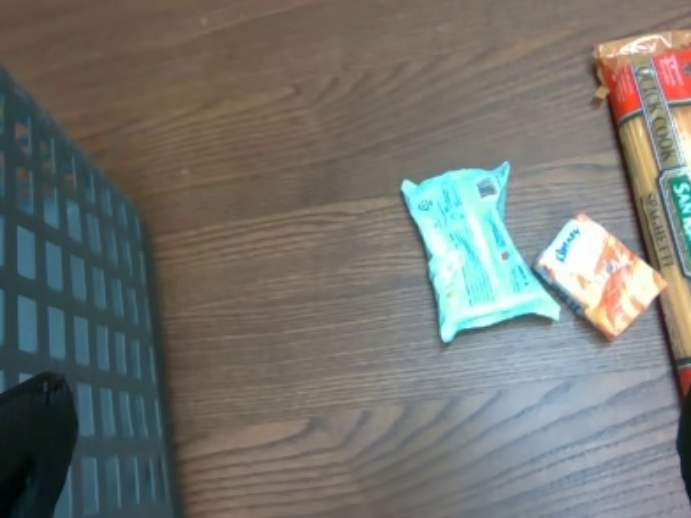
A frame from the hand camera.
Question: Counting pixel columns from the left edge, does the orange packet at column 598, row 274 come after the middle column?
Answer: yes

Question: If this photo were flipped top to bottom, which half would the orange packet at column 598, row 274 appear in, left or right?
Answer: right

